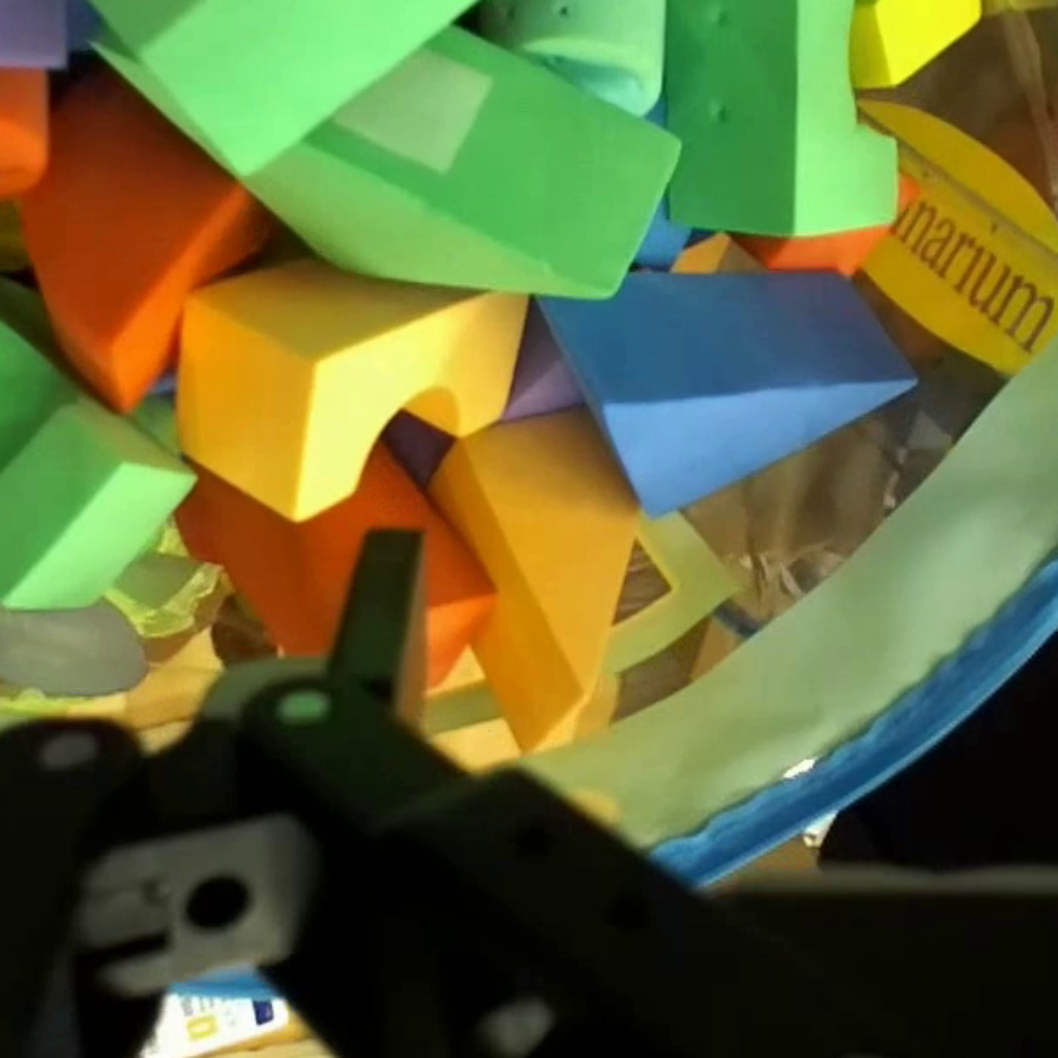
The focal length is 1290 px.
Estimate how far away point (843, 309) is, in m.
0.358
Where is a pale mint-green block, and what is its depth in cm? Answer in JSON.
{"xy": [478, 183], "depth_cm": 24.4}
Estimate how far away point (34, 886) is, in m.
0.090
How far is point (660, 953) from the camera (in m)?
0.079
